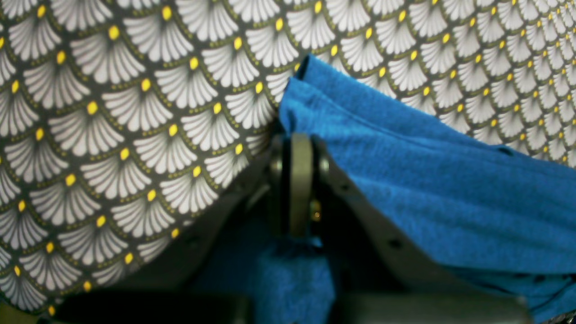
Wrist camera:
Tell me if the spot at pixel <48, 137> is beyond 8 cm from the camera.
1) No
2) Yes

2) Yes

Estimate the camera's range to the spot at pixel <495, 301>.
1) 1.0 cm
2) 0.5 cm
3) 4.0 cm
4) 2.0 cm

3) 4.0 cm

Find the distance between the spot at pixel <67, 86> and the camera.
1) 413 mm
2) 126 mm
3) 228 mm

2) 126 mm

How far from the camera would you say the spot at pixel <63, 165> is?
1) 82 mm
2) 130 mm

2) 130 mm

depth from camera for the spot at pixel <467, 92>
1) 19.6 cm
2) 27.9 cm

1) 19.6 cm

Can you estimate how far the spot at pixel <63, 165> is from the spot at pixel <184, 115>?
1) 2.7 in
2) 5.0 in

1) 2.7 in

